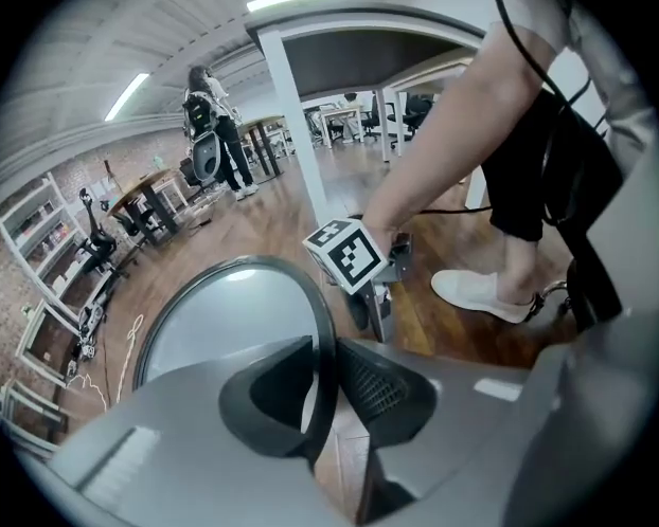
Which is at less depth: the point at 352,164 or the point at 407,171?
The point at 407,171.
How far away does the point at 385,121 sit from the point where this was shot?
Approximately 985 millimeters.
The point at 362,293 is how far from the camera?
Approximately 226 millimeters.
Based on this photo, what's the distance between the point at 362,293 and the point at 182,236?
Approximately 1813 millimeters.
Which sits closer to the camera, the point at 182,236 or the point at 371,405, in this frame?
The point at 371,405.
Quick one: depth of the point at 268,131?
Approximately 3021 millimeters.
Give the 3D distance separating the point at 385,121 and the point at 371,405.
Approximately 1587 millimeters.
